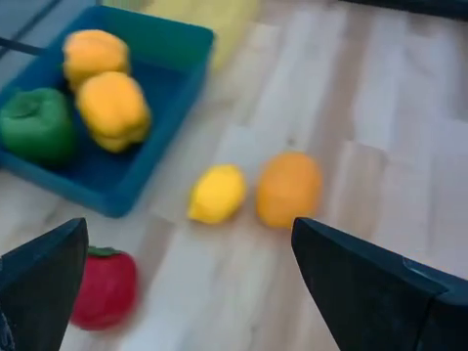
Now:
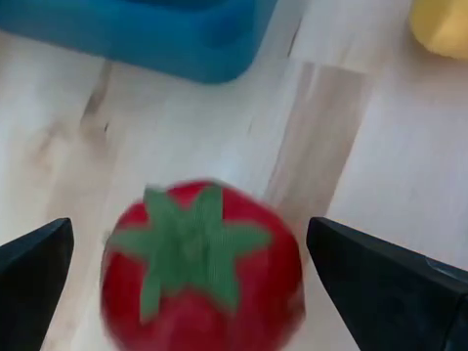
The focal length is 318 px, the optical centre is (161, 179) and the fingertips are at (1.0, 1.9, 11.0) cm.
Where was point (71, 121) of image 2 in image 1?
[33, 226]
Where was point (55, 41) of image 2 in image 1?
[37, 184]
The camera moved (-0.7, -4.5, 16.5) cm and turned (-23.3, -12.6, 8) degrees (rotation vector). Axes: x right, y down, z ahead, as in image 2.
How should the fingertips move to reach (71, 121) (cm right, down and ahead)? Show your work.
Same point in image 1: (33, 226)
Lens distortion: small
Corrected for the turn = (33, 226) rotated by (23.3, 12.6, -8) degrees = (107, 108)
Shift in x = 107 - 71 = 36 px
Pixels from centre = 107 - 161 = -54 px
Depth = (focal length * move right - pixels from centre * move ahead) / shift = (318 * (-0.7) - (-54) * 16.5) / 36 = (-222.6 - (-891)) / 36 = 668.4 / 36 = 18.6 cm
Right of the camera = (x - centre x) * depth / focal length = (71 - 161) * 18.6 / 318 = -5.3 cm
Down from the camera = (y - centre y) * depth / focal length = (121 - 179) * 18.6 / 318 = -3.4 cm
Offset = (right, down, depth) - fingertips = (-5.3, -3.4, 18.6) - (1.0, 1.9, 11.0) = (-6.3, -5.3, 7.6) cm
Would closing now pinch that exact spot? no
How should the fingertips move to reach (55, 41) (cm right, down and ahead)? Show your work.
Same point in image 1: (37, 184)
Lens distortion: small
Corrected for the turn = (37, 184) rotated by (23.3, 12.6, -8) degrees = (100, 65)
Shift in x = 100 - 55 = 45 px
Pixels from centre = 100 - 161 = -61 px
Depth = (focal length * move right - pixels from centre * move ahead) / shift = (318 * (-0.7) - (-61) * 16.5) / 45 = (-222.6 - (-1006.5)) / 45 = 783.9 / 45 = 17.4 cm
Right of the camera = (x - centre x) * depth / focal length = (55 - 161) * 17.4 / 318 = -5.8 cm
Down from the camera = (y - centre y) * depth / focal length = (41 - 179) * 17.4 / 318 = -7.6 cm
Offset = (right, down, depth) - fingertips = (-5.8, -7.6, 17.4) - (1.0, 1.9, 11.0) = (-6.8, -9.5, 6.4) cm
Would closing now pinch that exact spot? no
